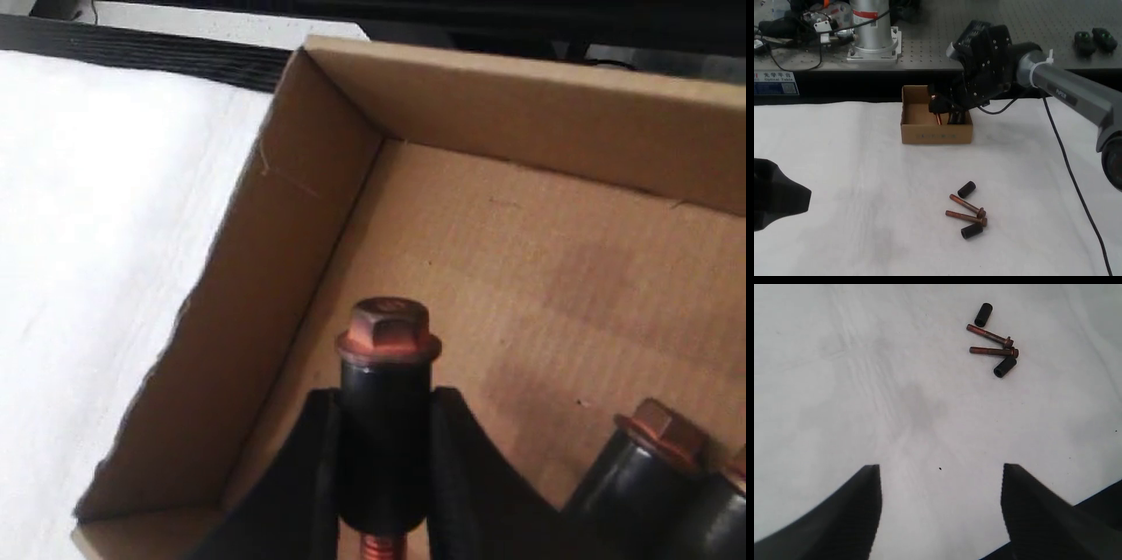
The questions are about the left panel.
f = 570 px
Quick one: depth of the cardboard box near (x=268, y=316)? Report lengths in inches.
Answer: 7.2 inches.
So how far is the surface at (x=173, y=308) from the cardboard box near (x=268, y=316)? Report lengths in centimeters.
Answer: 6.7 centimeters.
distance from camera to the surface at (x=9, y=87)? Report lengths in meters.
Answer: 0.364 meters.
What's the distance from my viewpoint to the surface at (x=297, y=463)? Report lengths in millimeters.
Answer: 88 millimeters.
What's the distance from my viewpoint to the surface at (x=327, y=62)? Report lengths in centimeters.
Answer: 16.2 centimeters.
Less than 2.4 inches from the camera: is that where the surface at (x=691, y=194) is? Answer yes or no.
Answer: No.
